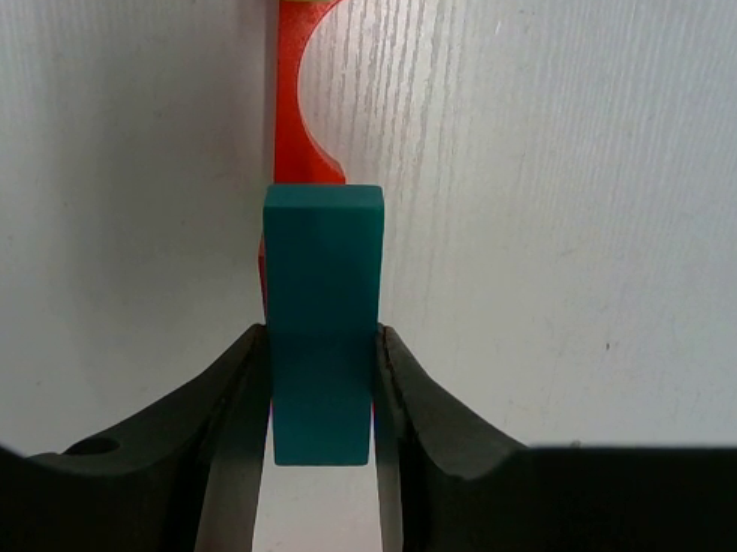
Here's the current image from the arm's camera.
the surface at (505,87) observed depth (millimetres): 218
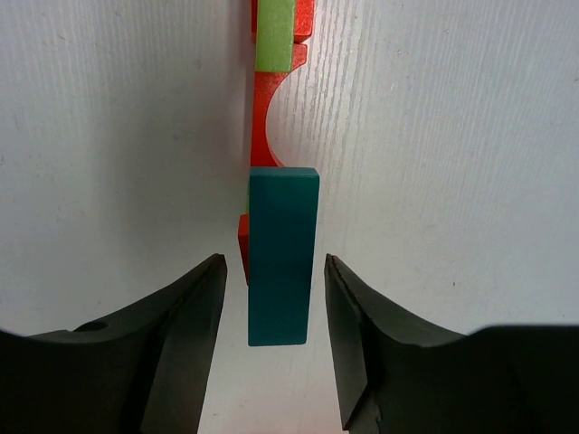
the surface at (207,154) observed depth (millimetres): 204
